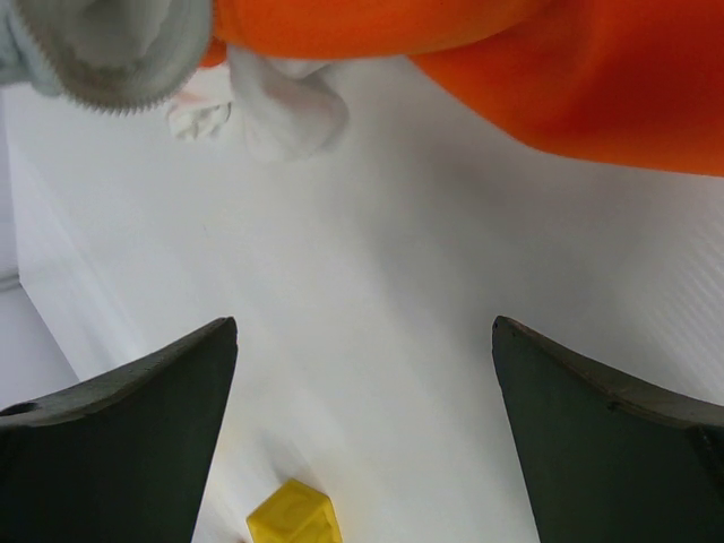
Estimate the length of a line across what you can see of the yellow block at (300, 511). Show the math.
Real size ≈ 7.3 cm
Edge pixels: (253, 511), (333, 511)
Size in pixels = 333 - 253 = 80 px
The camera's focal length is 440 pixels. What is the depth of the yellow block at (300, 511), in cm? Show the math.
Depth = focal length * real size / size in pixels = 440 * 7.3 / 80 = 40.1 cm
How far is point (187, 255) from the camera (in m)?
0.40
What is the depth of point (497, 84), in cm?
14.5
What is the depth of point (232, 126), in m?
0.30
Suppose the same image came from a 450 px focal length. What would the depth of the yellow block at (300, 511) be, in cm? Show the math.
Depth = focal length * real size / size in pixels = 450 * 7.3 / 80 = 41.1 cm
